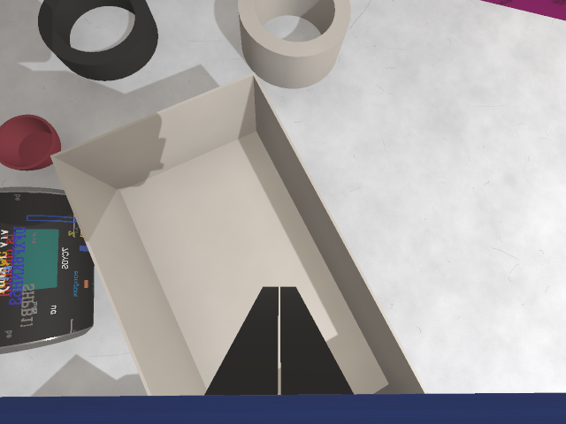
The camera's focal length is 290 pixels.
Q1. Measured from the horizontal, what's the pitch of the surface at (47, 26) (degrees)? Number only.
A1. 0

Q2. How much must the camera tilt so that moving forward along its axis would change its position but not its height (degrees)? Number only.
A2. 79

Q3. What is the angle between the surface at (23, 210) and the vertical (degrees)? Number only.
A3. 69

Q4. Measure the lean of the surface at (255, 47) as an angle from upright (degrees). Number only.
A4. 1

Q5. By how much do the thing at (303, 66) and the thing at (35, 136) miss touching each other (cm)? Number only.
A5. 19

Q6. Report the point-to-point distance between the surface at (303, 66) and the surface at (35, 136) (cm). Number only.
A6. 26

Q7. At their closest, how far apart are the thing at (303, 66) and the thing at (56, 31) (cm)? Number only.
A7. 9

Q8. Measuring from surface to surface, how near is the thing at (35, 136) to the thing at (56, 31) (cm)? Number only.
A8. 6

